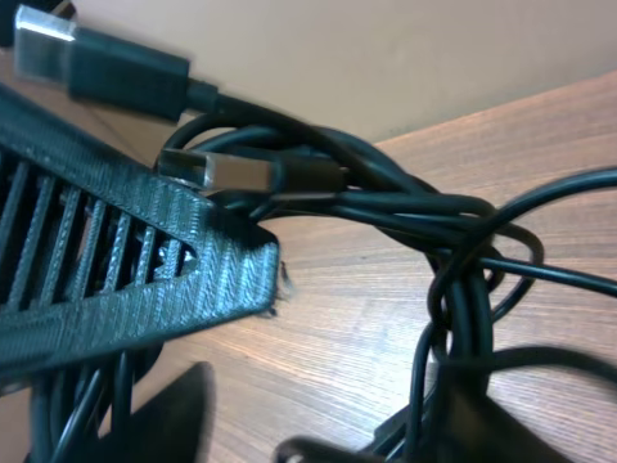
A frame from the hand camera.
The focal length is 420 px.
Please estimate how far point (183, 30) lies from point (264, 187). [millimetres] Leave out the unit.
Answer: 712
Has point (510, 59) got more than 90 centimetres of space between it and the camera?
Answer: No
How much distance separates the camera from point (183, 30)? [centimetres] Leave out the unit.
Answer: 68.6
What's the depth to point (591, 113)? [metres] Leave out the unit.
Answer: 0.379
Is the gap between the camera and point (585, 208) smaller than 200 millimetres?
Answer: No
